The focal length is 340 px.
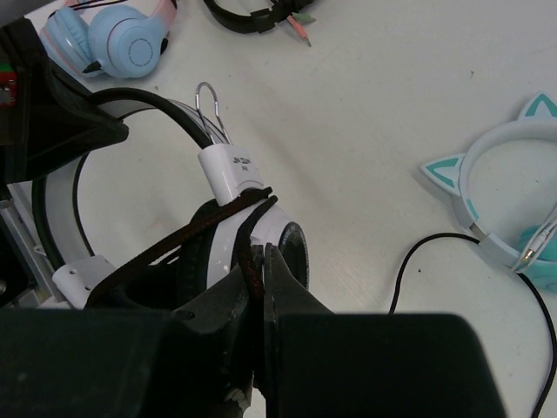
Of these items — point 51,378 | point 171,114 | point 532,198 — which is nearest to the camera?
point 51,378

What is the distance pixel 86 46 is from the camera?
41.1 cm

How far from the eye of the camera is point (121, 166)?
0.44 m

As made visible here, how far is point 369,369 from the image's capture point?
1.20 inches

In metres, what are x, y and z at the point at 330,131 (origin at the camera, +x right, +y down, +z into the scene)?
(0.064, -0.103, 0.423)

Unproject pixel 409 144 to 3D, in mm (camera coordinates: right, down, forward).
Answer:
(157, -84, 409)

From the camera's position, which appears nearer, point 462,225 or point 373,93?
point 462,225

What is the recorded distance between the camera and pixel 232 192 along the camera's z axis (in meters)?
0.19

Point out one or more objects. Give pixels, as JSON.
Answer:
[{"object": "headphones", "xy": [289, 252]}, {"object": "cable", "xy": [188, 236]}]

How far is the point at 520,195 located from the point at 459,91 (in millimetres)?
145

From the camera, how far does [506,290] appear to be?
362 millimetres

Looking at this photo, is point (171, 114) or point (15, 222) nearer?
point (171, 114)

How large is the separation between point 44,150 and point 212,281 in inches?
5.43

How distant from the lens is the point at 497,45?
0.43 m

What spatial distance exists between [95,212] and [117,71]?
181 millimetres

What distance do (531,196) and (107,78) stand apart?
1.836ft

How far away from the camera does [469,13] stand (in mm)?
440

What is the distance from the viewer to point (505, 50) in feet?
1.39
